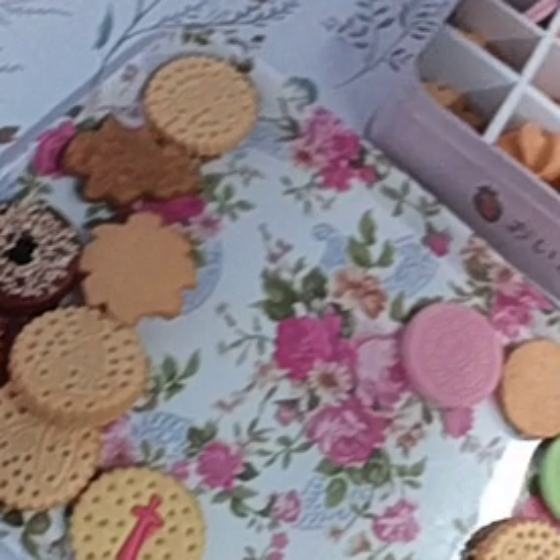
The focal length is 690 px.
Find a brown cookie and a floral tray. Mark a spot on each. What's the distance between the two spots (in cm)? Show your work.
Brown cookie: at (141, 268), depth ≈ 25.4 cm
Floral tray: at (343, 504), depth ≈ 25.2 cm
Offset across the image ≈ 11.7 cm
Depth offset = 25.4 - 25.2 = 0.2 cm
Total distance = √(offset across the image² + depth offset²) = √(11.7² + 0.2²) = 11.7 cm
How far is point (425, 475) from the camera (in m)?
0.261
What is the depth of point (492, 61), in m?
0.275
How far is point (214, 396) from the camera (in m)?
0.257
